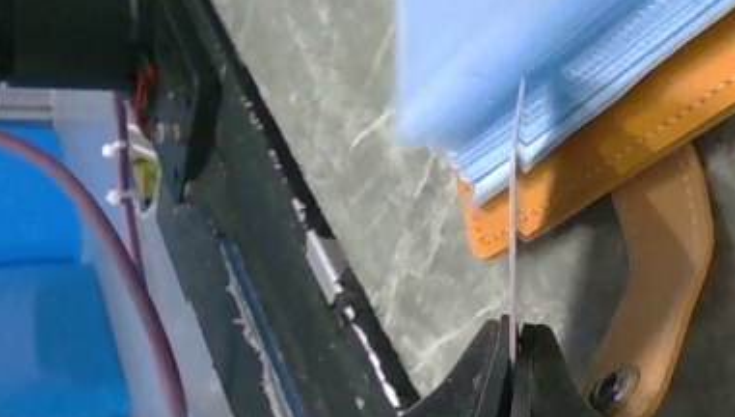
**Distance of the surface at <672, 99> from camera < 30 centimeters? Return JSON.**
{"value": true}

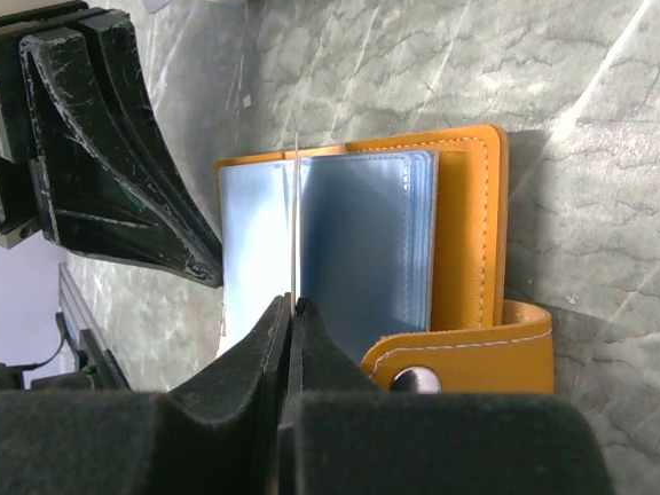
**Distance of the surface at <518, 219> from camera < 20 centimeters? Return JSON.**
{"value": true}

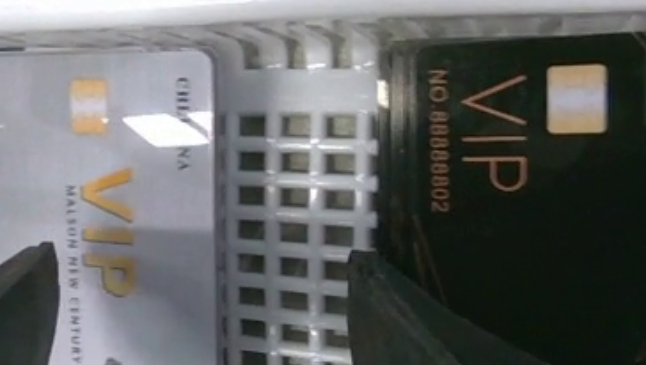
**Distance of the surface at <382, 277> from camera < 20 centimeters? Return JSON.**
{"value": true}

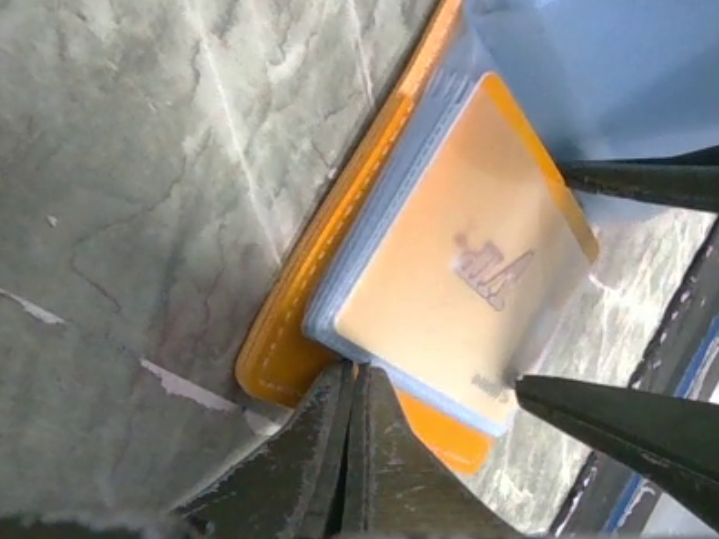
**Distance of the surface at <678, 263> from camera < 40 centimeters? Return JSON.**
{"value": true}

